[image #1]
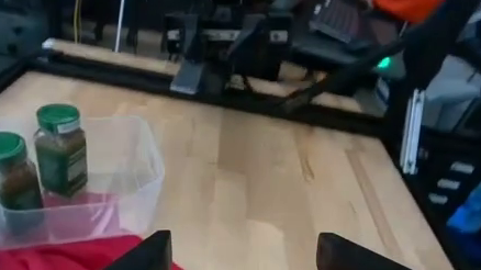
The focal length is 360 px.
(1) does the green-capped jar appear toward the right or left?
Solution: Left
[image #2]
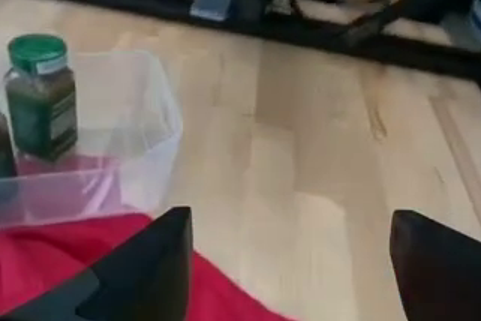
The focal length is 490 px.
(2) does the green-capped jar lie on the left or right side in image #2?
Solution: Left
